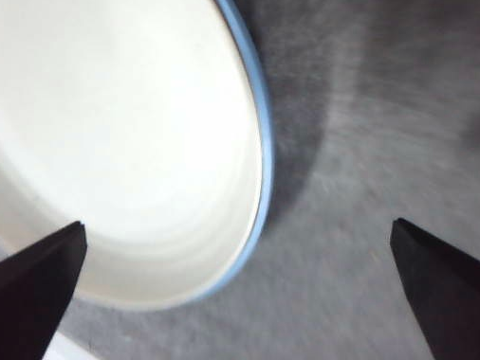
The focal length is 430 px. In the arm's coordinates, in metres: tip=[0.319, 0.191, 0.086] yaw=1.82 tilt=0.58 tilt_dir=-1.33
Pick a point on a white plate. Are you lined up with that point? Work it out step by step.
White plate: at (95, 99)
Where the gripper would land: (319, 165)
Offset right in the picture: about -0.108 m
Offset up in the picture: about 0.012 m
Picture right, in the arm's axes = (cos(yaw), sin(yaw)) = (cos(1.82), sin(1.82)) = (-0.247, 0.969)
Picture up, in the arm's axes = (-sin(yaw), cos(yaw)) = (-0.969, -0.247)
Move = offset right * picture right + offset up * picture up = -0.108 * (-0.247, 0.969) + 0.012 * (-0.969, -0.247) = (0.015, -0.108) m
Goal = tip + move = (0.319, 0.191) + (0.015, -0.108) = (0.334, 0.083) m
Distance to move = sqrt(0.015^2 + (-0.108)^2) = 0.109 m
Lined up (within 0.02 m)? 0.109 >= 0.02, so no
